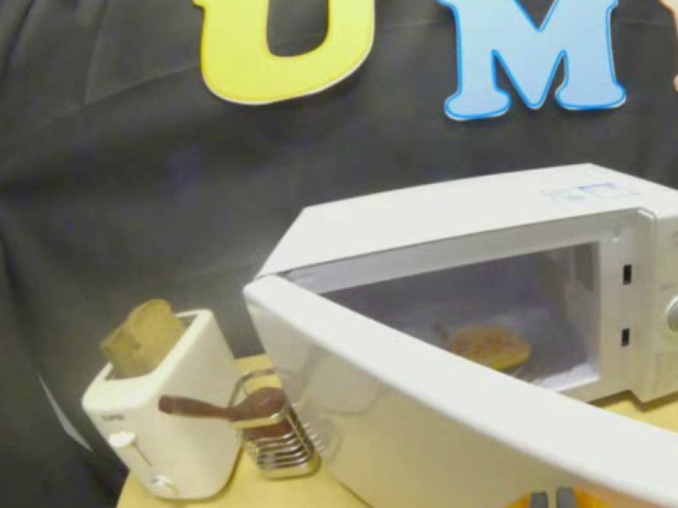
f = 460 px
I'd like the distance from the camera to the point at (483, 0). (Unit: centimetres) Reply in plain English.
That's 66.6 centimeters.
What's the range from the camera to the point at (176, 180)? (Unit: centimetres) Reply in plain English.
The depth is 74.6 centimeters.
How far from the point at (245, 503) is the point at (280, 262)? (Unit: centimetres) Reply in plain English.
approx 32.0 centimeters
